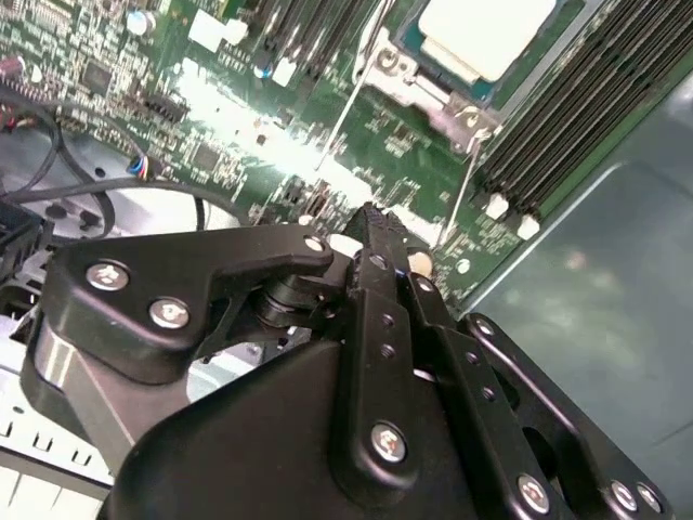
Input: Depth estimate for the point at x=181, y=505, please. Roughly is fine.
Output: 2 inches
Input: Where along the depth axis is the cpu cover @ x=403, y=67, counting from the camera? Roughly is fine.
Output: 7 inches
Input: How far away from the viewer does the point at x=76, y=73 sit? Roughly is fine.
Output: 8 inches
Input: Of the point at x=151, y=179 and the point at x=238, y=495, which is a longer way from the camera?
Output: The point at x=151, y=179
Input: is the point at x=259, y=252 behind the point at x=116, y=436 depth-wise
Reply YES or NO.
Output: YES
